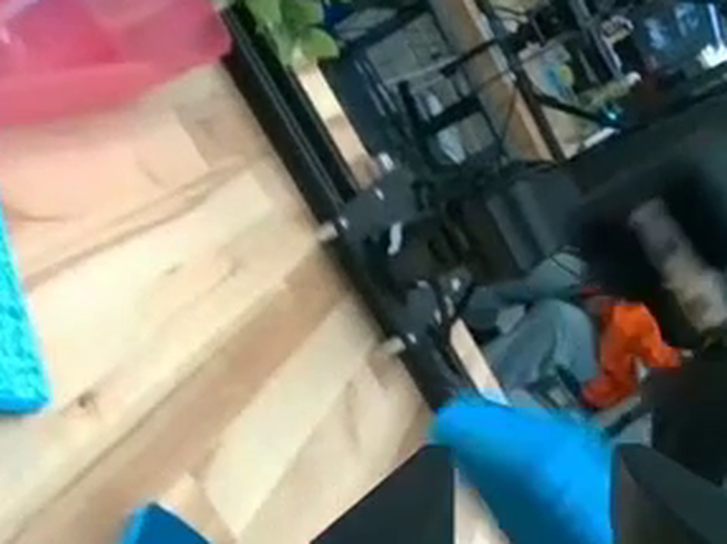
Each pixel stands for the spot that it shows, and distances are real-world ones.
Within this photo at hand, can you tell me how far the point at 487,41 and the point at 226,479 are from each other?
4.975 feet

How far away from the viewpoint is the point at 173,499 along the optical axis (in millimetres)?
396

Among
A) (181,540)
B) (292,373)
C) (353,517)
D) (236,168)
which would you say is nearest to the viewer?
(353,517)

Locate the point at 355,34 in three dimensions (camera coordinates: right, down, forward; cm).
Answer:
(-1.5, -77.7, 279.6)

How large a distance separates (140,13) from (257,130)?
0.849ft

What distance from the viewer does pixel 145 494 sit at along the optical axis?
15.03 inches

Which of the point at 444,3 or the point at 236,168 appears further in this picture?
the point at 444,3

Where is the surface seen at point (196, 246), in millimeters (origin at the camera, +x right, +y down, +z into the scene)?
(-99, -14, 513)

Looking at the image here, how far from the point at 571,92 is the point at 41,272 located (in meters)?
1.862

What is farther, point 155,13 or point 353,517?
point 155,13

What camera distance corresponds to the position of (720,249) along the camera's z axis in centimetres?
26.5

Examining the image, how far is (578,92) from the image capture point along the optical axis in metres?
2.130

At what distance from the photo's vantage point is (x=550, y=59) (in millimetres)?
1974

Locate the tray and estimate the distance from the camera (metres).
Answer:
[31, 34], 0.428 metres

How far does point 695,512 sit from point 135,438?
1.148ft

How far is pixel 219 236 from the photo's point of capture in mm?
537

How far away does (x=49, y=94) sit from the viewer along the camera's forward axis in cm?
39.6

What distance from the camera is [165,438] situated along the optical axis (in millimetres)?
410
